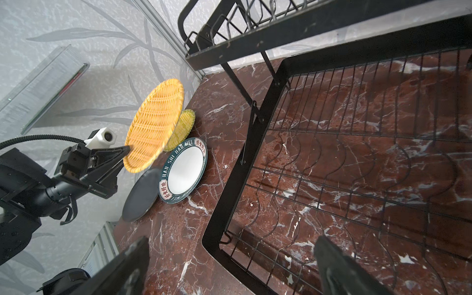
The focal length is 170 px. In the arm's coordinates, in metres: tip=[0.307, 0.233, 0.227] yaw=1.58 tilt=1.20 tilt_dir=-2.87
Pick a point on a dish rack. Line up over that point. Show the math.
Dish rack: pixel (353, 165)
Spot straight below the gripper: (316, 269)
Error right in the image ≈ 0.096 m
Error up in the image ≈ 0.129 m
Image right, in the arm's axes = (cos(yaw), sin(yaw)) = (cos(1.58), sin(1.58)) = (-0.009, 1.000)
Image up, in the arm's axes = (-sin(yaw), cos(yaw)) = (-1.000, -0.009)
Move = error right * image right + error up * image up = 0.096 * (-0.009, 1.000) + 0.129 * (-1.000, -0.009) = (-0.130, 0.095) m
Goal = tip + move = (0.307, 0.233) + (-0.130, 0.095) = (0.177, 0.328) m
Distance to move = sqrt((-0.130)^2 + 0.095^2) = 0.161 m
Lined up already (within 0.02 m)? 0.161 >= 0.02, so no
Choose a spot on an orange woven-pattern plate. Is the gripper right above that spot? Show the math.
Orange woven-pattern plate: pixel (156, 118)
Spot straight below the gripper: (316, 269)
Error right in the image ≈ -0.192 m
Error up in the image ≈ 0.227 m
Image right, in the arm's axes = (cos(yaw), sin(yaw)) = (cos(1.58), sin(1.58)) = (-0.009, 1.000)
Image up, in the arm's axes = (-sin(yaw), cos(yaw)) = (-1.000, -0.009)
Move = error right * image right + error up * image up = -0.192 * (-0.009, 1.000) + 0.227 * (-1.000, -0.009) = (-0.225, -0.194) m
Goal = tip + move = (0.307, 0.233) + (-0.225, -0.194) = (0.082, 0.039) m
Distance to move = sqrt((-0.225)^2 + (-0.194)^2) = 0.297 m
Lined up (within 0.02 m)? 0.297 >= 0.02, so no
